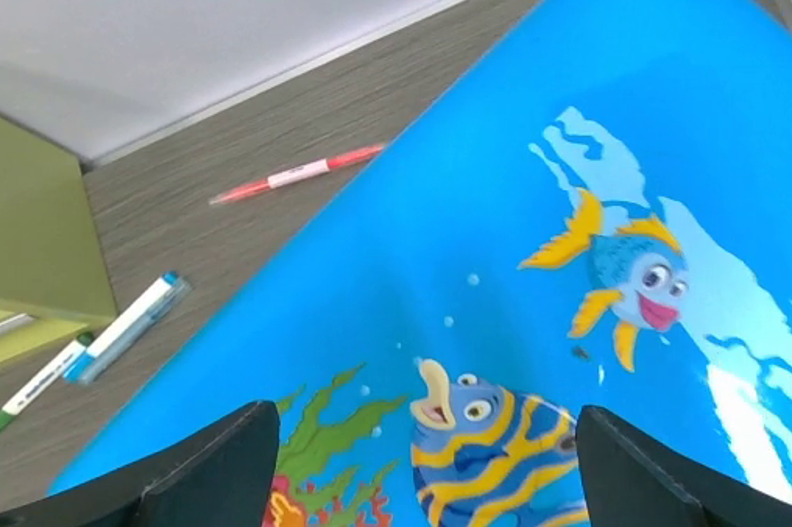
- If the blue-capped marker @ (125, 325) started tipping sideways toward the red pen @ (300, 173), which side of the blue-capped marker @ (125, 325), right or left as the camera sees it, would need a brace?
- right
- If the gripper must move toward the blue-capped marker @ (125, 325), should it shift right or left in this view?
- left
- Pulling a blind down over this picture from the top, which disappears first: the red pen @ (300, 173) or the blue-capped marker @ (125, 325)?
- the red pen
